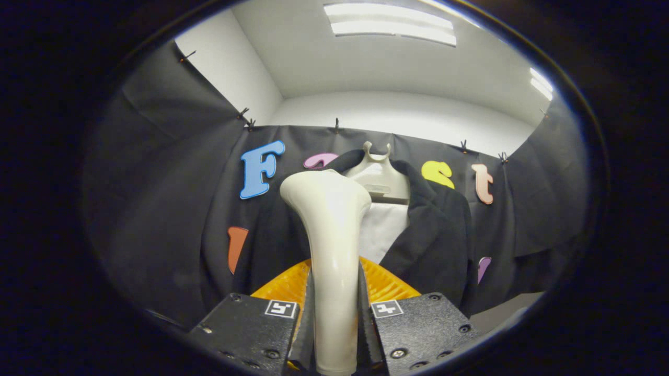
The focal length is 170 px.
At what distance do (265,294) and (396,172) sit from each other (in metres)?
0.313

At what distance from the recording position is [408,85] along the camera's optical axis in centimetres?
135.2

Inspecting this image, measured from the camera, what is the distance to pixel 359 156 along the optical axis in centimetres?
34.0

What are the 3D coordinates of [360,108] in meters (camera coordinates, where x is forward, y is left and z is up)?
(1.408, -0.204, 0.897)

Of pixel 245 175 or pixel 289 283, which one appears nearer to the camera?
pixel 289 283

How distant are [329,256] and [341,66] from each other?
196.5 cm

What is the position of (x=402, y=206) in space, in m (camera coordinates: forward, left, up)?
(0.259, -0.102, -0.028)

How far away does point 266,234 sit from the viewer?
9.66 inches

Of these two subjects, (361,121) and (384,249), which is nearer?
(384,249)

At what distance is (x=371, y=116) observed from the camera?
131.4 centimetres

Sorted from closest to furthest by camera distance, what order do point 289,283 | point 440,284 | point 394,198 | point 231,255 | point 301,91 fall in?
point 289,283 < point 440,284 < point 394,198 < point 231,255 < point 301,91

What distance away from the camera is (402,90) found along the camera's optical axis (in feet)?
4.733

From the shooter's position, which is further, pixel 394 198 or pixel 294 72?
pixel 294 72

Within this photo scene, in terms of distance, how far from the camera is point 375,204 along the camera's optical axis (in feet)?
0.863

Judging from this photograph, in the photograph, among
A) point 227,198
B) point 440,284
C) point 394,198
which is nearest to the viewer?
point 440,284

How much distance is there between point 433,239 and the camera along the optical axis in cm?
20.9

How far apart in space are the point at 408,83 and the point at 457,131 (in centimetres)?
85.8

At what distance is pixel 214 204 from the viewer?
0.598 meters

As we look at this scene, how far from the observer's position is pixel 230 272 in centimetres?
52.3

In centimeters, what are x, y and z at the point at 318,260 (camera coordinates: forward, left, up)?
(10.6, 1.5, -5.5)

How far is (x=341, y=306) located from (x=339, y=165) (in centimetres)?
26.9

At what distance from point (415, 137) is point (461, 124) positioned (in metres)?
0.706

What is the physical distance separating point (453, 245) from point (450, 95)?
6.547 feet
